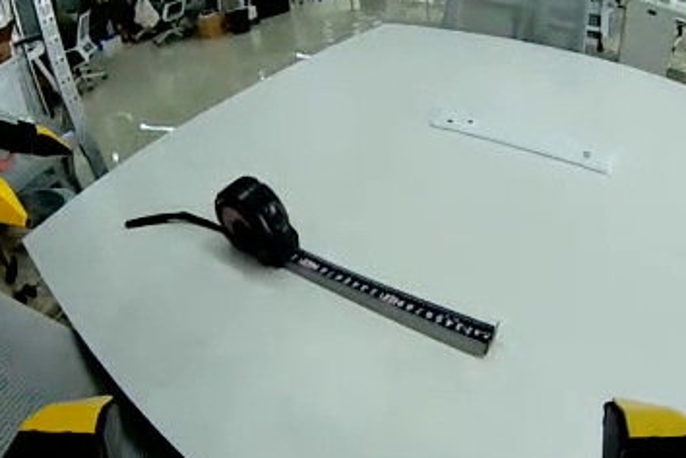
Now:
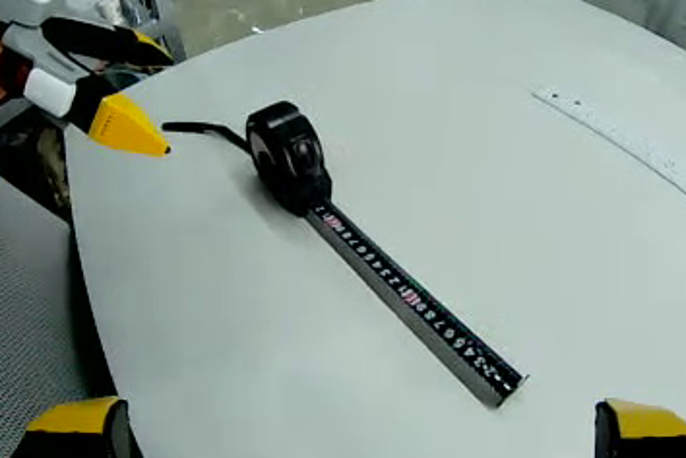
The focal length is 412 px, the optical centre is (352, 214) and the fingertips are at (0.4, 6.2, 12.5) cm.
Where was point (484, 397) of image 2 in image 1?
[472, 351]
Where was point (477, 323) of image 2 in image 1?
[444, 300]
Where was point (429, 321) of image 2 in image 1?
[411, 311]
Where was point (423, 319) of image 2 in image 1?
[406, 311]
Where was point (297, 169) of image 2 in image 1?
[271, 228]
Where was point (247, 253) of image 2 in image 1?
[240, 306]
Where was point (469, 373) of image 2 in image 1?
[456, 338]
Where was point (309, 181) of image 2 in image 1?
[280, 236]
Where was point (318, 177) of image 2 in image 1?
[286, 232]
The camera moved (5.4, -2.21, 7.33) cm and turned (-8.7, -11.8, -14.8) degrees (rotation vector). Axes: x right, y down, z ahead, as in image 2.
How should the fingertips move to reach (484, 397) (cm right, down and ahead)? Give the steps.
Same point in image 1: (472, 351)
Lens distortion: too large to triangulate
Depth ~ 24.3 cm
Right of the camera ~ 8.7 cm
Down from the camera ~ 12.1 cm
From the fingertips = (right, down, depth) - fingertips = (8.7, 12.1, 24.3) - (0.4, 6.2, 12.5) = (8.3, 5.9, 11.8) cm
Between the fingers? no
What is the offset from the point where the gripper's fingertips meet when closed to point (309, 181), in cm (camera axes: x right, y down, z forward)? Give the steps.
Same point in image 1: (280, 236)
Lens distortion: small
With the camera's turn undone = (280, 236) rotated by (8.7, 11.8, 14.8) degrees = (369, 166)
Shift in x = 369 - 309 = 60 px
Pixels from centre = 369 - 352 = 17 px
Depth = (focal length * move right - pixels from centre * move ahead) / shift = (412 * 5.4 - 17 * 7.33) / 60 = (2224.8 - 124.61) / 60 = 2100.19 / 60 = 35.0 cm
Right of the camera = (x - centre x) * depth / focal length = (309 - 352) * 35.0 / 412 = -3.7 cm
Down from the camera = (y - centre y) * depth / focal length = (181 - 214) * 35.0 / 412 = -2.8 cm
From the fingertips = (right, down, depth) - fingertips = (-3.7, -2.8, 35.0) - (0.4, 6.2, 12.5) = (-4.1, -9.0, 22.5) cm
Between the fingers? no
